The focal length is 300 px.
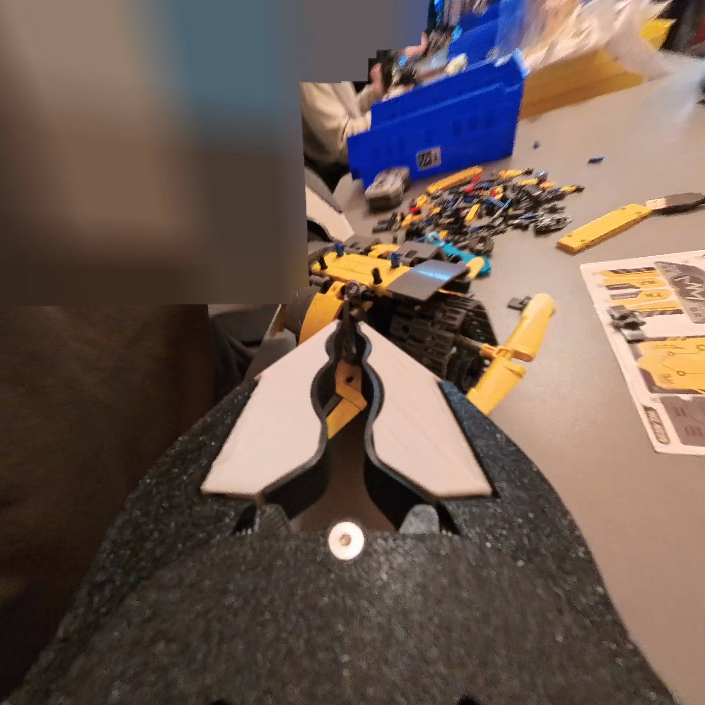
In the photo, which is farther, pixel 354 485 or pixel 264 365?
pixel 264 365

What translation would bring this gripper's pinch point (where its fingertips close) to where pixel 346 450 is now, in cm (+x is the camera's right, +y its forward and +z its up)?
(-0.5, 9.1, -9.5)

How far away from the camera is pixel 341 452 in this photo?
0.243m

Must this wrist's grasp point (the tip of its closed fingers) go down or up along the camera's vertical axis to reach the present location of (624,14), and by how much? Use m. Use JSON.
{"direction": "up", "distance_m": 0.567}

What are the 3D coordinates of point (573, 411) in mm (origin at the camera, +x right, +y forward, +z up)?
(155, 207, -41)

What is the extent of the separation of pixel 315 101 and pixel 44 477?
1.131m

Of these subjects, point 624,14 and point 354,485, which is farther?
point 624,14

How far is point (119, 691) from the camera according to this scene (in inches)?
1.46

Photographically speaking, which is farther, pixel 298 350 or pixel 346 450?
pixel 346 450

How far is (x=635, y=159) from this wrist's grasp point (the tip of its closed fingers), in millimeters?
490

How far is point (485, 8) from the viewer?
1640mm

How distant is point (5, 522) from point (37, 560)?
0.094ft

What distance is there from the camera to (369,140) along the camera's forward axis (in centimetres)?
52.2

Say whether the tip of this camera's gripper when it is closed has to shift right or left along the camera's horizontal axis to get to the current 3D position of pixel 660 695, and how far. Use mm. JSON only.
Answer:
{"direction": "right", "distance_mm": 42}

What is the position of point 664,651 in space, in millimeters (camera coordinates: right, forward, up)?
(137, 130, -131)

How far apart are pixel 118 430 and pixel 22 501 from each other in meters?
0.058

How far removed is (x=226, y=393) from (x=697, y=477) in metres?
0.361

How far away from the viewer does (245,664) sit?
39 mm

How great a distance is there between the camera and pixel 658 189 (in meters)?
0.329

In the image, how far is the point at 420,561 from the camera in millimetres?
49

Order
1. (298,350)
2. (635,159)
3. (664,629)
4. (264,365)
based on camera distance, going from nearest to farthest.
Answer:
(298,350), (664,629), (264,365), (635,159)

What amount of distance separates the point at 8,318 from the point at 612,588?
0.357 meters

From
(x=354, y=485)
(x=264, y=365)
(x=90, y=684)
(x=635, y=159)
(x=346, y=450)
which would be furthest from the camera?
(x=635, y=159)

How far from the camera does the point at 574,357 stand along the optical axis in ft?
0.763

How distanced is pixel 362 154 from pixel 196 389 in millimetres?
506

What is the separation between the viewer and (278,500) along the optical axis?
0.211ft

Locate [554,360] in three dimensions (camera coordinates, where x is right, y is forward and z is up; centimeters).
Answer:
(16.1, 23.7, -0.6)
